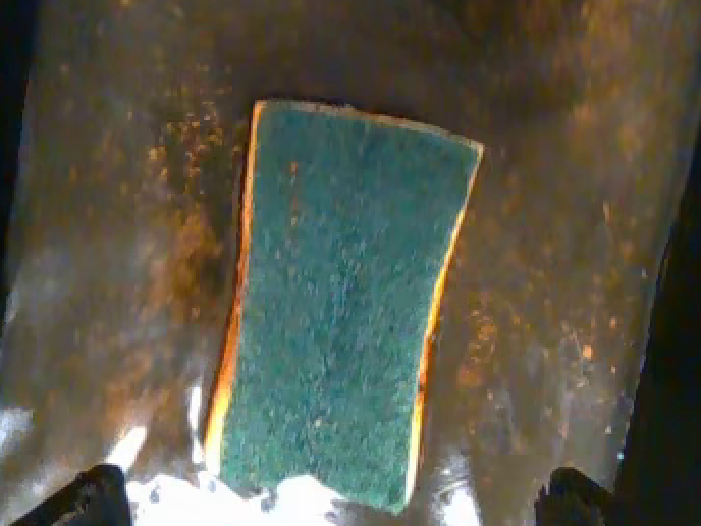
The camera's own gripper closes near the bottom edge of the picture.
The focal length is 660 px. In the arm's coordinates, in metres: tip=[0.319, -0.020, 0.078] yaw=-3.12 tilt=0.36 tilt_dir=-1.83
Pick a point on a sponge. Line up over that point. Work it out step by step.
Sponge: pixel (343, 298)
Where the gripper would land: (304, 389)
Offset right in the image ~ 0.008 m
Offset up in the image ~ 0.021 m
Image right, in the arm's axes = (cos(yaw), sin(yaw)) = (cos(-3.12), sin(-3.12)) = (-1.000, -0.022)
Image up, in the arm's axes = (-sin(yaw), cos(yaw)) = (0.022, -1.000)
Move = offset right * image right + offset up * image up = 0.008 * (-1.000, -0.022) + 0.021 * (0.022, -1.000) = (-0.008, -0.021) m
Target = tip + move = (0.319, -0.020) + (-0.008, -0.021) = (0.311, -0.041) m
Distance to move = sqrt((-0.008)**2 + (-0.021)**2) = 0.022 m
Lined up already (within 0.02 m)? 0.022 >= 0.02, so no
